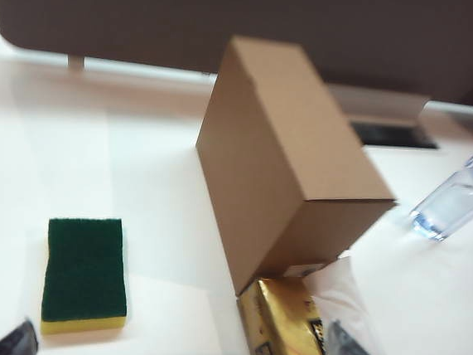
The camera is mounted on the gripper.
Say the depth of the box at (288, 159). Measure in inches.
12.3in
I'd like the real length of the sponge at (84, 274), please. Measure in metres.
0.106m
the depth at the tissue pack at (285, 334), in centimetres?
33.2cm
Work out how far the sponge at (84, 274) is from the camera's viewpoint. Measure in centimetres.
34.6cm
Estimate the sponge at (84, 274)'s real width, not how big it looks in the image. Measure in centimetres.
6.9cm
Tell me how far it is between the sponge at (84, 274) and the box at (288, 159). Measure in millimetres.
211mm
